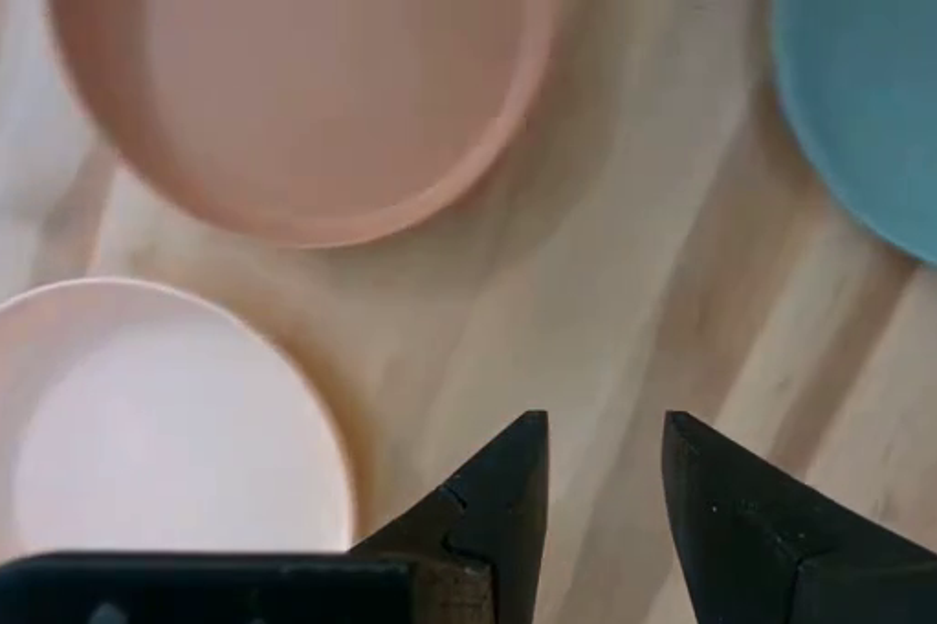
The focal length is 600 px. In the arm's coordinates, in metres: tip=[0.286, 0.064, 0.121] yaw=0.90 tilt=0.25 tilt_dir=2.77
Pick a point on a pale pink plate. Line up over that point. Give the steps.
Pale pink plate: at (154, 439)
Going straight down, the gripper lands at: (610, 347)
Gap right in the picture ~ -0.198 m
Gap up in the picture ~ -0.042 m
Picture right, in the arm's axes = (cos(yaw), sin(yaw)) = (cos(0.90), sin(0.90)) = (0.622, 0.783)
Picture up, in the arm's axes = (-sin(yaw), cos(yaw)) = (-0.783, 0.622)
Move = gap right * picture right + gap up * picture up = -0.198 * (0.622, 0.783) + (-0.042) * (-0.783, 0.622) = (-0.090, -0.181) m
Target = tip + move = (0.286, 0.064) + (-0.090, -0.181) = (0.196, -0.117) m
Distance to move = sqrt((-0.090)**2 + (-0.181)**2) = 0.202 m
Lined up before the move (within 0.02 m)? 0.202 >= 0.02, so no
